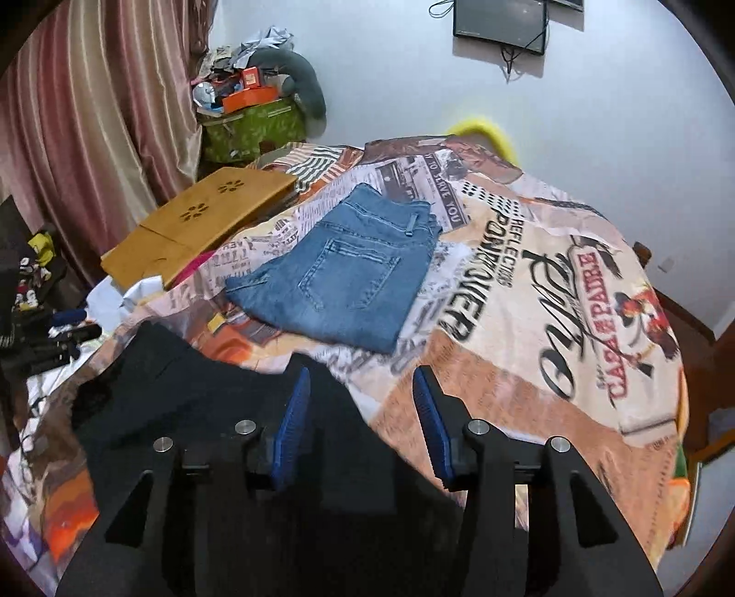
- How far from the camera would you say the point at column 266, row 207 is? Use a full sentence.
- Looking through the camera, the point at column 266, row 207 is about 65.1 centimeters away.
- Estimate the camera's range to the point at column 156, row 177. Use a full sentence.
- The point at column 156, row 177 is at a depth of 115.6 centimeters.
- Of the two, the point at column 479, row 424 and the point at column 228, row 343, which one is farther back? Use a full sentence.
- Of the point at column 479, row 424 and the point at column 228, row 343, the more remote from the camera is the point at column 228, row 343.
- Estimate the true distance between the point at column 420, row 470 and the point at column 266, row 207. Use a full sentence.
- A string stretched from the point at column 420, row 470 to the point at column 266, row 207 would measure 65.5 centimeters.
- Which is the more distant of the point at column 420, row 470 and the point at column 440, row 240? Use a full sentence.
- Between the point at column 440, row 240 and the point at column 420, row 470, the one that lies farther from the camera is the point at column 440, row 240.
